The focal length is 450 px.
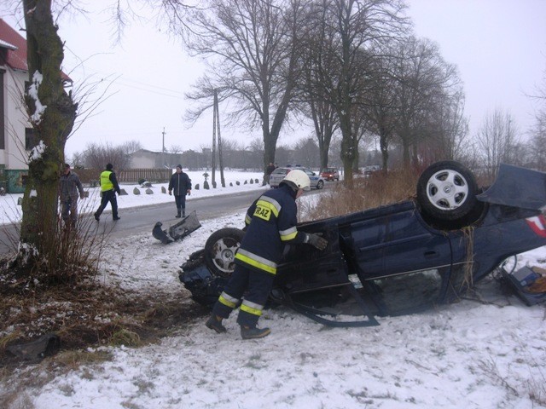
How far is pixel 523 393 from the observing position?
2984 millimetres

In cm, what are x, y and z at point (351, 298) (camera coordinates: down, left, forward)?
(97, -81, 459)

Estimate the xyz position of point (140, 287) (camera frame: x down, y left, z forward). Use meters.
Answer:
(1.13, 1.80, 6.07)

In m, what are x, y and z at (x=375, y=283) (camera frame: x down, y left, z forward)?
(0.80, -1.04, 4.52)

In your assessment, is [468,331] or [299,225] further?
[299,225]

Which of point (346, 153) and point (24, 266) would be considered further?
point (346, 153)

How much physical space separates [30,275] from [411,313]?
13.8 feet

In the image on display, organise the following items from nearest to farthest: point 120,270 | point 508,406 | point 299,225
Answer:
point 508,406, point 299,225, point 120,270

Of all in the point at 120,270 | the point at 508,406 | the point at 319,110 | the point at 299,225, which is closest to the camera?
the point at 508,406

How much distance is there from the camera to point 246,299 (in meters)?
4.36

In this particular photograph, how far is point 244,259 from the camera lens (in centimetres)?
433

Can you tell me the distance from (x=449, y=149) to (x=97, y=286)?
30.9ft

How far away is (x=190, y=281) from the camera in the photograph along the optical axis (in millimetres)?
5090

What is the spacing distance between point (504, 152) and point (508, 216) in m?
22.1

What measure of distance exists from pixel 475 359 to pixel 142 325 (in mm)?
3124

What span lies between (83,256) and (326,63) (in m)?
15.4

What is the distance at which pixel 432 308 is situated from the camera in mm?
4375

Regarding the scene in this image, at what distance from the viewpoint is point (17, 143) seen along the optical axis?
5.86 meters

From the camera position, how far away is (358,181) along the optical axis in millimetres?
12328

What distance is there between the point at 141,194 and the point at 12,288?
63.2ft

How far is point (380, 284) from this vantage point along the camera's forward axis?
4660 millimetres

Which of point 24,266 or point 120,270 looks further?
point 120,270

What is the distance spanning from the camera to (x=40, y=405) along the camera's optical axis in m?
2.90
